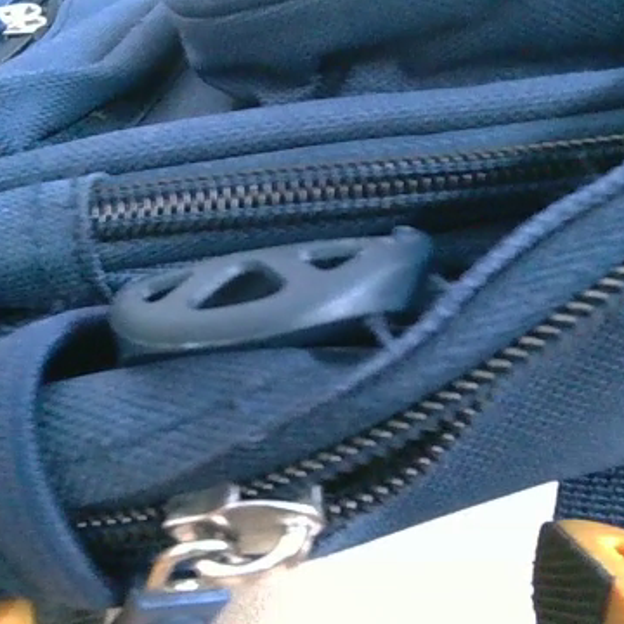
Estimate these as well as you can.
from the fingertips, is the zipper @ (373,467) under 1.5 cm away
Nope.
